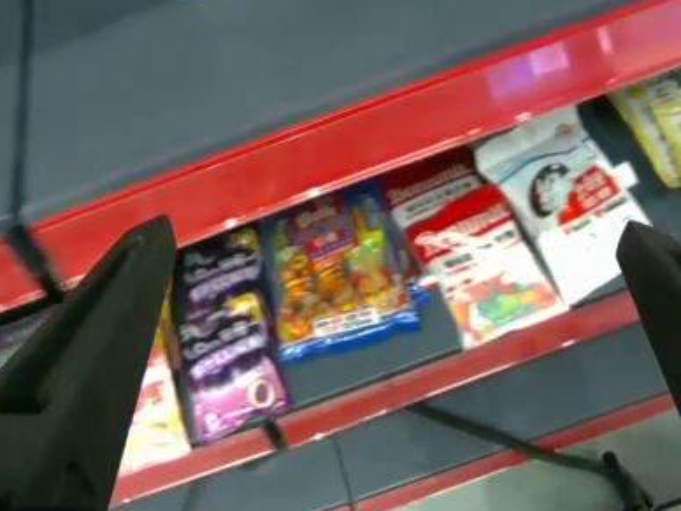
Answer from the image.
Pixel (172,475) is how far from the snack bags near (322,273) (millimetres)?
I get 294 mm.
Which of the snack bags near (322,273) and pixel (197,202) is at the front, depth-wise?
Pixel (197,202) is closer.
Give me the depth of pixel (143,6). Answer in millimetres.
Pixel (143,6) sits about 387 mm away.
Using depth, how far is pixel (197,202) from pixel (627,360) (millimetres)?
approx 894 mm
